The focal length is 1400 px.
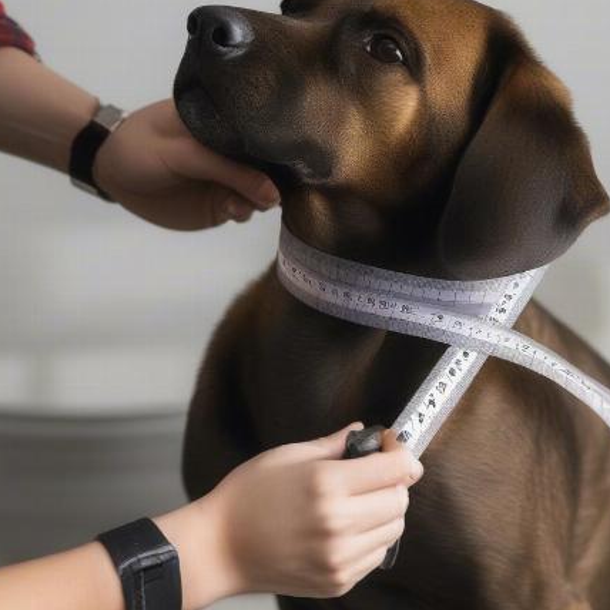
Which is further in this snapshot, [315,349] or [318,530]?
[315,349]

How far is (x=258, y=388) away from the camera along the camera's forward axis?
1236 mm

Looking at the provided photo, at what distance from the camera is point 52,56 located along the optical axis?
6.12 feet

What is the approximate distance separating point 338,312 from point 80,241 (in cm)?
87

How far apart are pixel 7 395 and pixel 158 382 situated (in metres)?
0.22

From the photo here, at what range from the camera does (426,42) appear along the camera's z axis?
1102mm

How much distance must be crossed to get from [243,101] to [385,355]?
0.27m

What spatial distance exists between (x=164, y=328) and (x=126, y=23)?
0.44 m

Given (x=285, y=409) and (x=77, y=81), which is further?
(x=77, y=81)

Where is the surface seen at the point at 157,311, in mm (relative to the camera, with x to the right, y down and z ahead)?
(-212, 9, 2009)

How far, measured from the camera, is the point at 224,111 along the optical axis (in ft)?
3.46

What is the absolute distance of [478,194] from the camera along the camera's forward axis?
1059 millimetres

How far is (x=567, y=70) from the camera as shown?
6.46 ft

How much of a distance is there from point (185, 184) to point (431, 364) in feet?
1.12

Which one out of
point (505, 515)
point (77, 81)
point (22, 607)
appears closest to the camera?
point (22, 607)

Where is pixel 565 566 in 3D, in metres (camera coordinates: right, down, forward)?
(0.23, 0.23, 1.24)

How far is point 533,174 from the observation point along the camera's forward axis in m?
1.05

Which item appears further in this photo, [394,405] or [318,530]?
[394,405]

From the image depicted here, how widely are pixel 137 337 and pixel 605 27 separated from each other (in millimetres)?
793

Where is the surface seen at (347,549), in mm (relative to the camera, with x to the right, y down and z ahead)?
(30, 175, 997)

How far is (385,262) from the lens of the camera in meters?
1.15

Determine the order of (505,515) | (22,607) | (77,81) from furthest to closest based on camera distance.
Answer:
(77,81)
(505,515)
(22,607)

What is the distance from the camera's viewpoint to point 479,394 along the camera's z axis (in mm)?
1185
